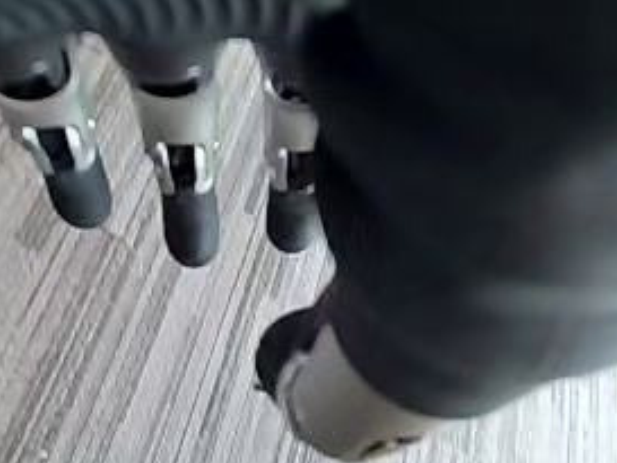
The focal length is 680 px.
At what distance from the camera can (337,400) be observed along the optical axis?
84 mm

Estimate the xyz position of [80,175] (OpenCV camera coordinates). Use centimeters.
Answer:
(-5.4, -1.3, 16.1)

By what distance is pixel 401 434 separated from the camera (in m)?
0.083

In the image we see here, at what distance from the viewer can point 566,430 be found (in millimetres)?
1186

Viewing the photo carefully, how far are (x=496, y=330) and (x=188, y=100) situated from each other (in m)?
0.086

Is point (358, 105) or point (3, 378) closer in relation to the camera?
point (358, 105)

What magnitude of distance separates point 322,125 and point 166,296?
2.348ft

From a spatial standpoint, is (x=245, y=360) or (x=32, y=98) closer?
(x=32, y=98)

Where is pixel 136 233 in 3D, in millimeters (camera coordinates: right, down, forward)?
(-195, 3, 767)

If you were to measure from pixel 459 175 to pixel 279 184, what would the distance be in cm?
10.9

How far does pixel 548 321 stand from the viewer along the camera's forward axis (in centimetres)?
6.4

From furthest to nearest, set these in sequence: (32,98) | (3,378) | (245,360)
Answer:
(245,360)
(3,378)
(32,98)

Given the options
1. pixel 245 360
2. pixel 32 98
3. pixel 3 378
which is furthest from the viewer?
pixel 245 360

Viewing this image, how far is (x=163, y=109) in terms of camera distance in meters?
0.137

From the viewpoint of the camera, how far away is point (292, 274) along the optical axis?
0.905 meters

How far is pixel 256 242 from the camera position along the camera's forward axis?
2.894 ft

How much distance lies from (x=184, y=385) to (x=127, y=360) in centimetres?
7.1

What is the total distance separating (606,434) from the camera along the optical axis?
1.275 meters

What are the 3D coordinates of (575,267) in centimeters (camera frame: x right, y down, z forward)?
(2.2, 0.3, 5.9)

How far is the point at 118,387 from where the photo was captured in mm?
674

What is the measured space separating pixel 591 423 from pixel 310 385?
1319 millimetres
